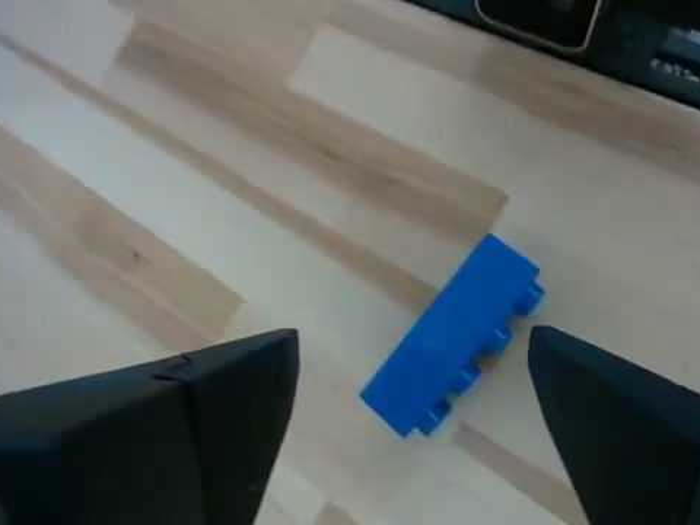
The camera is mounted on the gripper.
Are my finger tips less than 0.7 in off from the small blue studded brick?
No.

